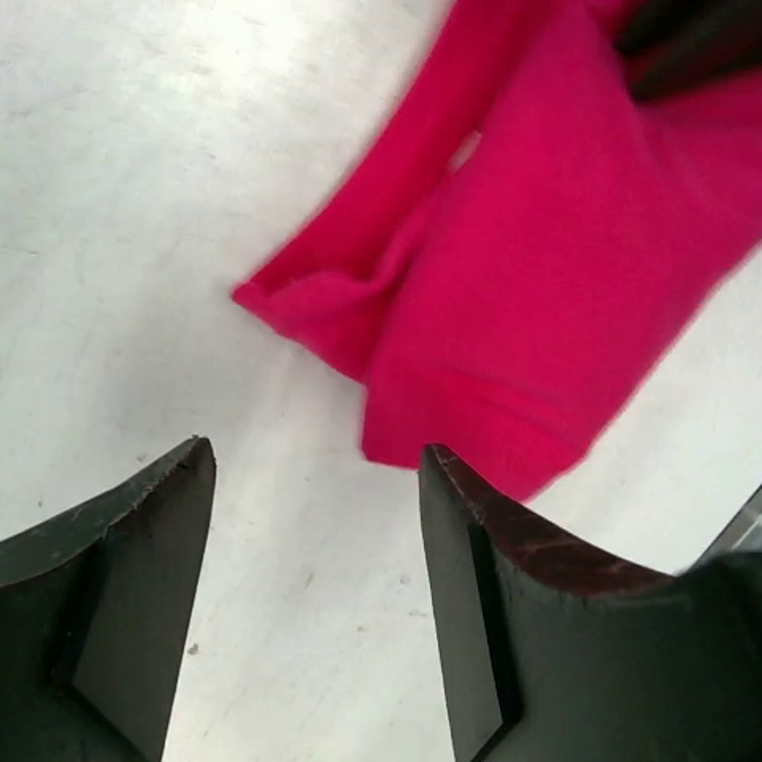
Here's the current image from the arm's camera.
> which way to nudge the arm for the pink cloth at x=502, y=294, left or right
Right.
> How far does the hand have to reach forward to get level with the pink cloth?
6.1cm.
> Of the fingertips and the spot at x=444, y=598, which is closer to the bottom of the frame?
The spot at x=444, y=598.
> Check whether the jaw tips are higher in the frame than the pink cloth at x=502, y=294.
No.
